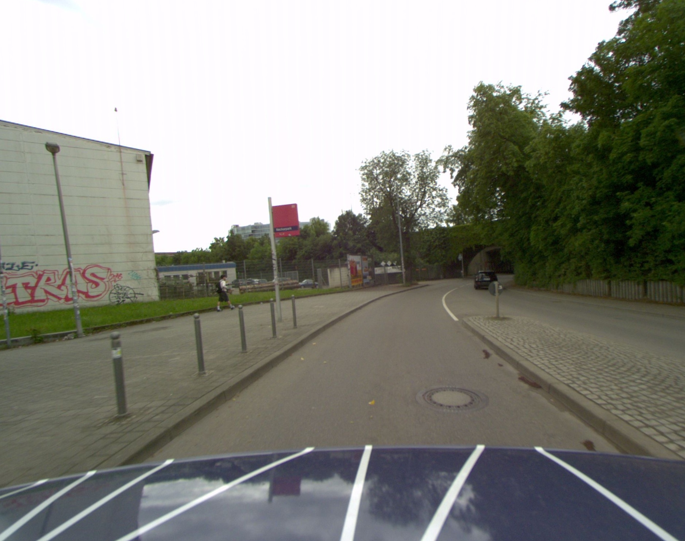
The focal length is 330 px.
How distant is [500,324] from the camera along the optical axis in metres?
8.55

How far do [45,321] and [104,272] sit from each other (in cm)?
542

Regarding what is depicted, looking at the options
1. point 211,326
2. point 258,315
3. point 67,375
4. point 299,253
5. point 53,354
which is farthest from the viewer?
point 299,253

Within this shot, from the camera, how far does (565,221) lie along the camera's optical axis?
16.0m

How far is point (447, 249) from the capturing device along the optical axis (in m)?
50.2

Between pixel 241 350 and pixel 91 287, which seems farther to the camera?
pixel 91 287

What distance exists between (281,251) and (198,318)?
168 ft

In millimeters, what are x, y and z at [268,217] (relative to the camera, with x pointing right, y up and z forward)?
(-2268, 1659, 10730)

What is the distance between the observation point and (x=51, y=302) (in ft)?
58.2

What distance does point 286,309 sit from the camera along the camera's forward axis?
1579cm

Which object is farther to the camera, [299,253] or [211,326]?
[299,253]

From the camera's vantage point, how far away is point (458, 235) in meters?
48.6

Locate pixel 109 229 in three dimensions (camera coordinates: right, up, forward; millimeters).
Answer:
(-12421, 2173, 19089)

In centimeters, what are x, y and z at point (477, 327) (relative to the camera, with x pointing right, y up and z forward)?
(354, -148, 826)

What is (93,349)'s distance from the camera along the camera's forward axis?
982cm

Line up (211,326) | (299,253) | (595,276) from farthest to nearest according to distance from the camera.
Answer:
(299,253) → (595,276) → (211,326)

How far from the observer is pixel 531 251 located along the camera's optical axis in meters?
22.9

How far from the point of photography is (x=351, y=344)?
788 centimetres

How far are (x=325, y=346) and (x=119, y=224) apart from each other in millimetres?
16892

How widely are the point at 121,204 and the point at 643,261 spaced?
2513 cm

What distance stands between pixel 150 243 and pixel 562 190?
2295 cm

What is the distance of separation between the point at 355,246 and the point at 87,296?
127 ft

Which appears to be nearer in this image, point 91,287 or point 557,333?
point 557,333
